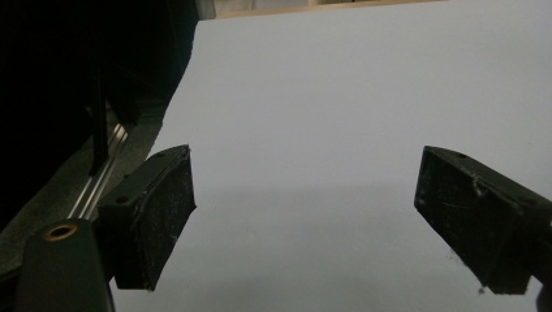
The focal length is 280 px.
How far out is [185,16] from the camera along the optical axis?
3.564 ft

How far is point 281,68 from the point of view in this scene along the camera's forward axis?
276 millimetres

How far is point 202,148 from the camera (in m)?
0.199

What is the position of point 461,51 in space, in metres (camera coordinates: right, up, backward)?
(0.187, 0.104, -0.280)

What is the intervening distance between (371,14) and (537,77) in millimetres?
195

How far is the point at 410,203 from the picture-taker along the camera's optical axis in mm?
155

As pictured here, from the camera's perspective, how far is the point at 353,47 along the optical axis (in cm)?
30.1

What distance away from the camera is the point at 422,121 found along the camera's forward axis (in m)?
0.206

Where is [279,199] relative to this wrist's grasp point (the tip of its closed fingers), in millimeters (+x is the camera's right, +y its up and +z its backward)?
(-8, -19, -50)

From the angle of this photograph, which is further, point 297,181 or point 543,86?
point 543,86

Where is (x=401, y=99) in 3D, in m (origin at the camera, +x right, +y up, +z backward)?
(0.103, 0.045, -0.227)

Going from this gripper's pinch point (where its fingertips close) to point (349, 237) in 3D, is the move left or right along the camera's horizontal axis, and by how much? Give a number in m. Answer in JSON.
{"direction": "right", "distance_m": 0.027}

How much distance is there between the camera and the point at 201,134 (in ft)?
0.692

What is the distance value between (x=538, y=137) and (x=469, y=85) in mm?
70

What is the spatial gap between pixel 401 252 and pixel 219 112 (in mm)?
164

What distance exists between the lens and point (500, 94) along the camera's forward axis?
0.735 feet

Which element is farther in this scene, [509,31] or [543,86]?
[509,31]

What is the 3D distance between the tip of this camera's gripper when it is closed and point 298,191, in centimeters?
5.6

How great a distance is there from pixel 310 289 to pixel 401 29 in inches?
12.55

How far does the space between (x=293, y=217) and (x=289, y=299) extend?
0.042 m

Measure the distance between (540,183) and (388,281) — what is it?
4.44 inches

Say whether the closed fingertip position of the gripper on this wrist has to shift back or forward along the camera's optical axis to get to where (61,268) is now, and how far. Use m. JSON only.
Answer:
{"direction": "back", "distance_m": 0.063}

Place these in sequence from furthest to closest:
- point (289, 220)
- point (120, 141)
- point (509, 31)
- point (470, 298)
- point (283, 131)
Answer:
1. point (120, 141)
2. point (509, 31)
3. point (283, 131)
4. point (289, 220)
5. point (470, 298)

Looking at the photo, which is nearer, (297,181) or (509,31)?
(297,181)

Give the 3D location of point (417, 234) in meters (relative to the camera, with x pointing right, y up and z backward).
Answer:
(0.072, -0.040, -0.141)

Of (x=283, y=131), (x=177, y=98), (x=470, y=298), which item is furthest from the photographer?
(x=177, y=98)

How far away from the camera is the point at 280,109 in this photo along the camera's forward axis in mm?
227
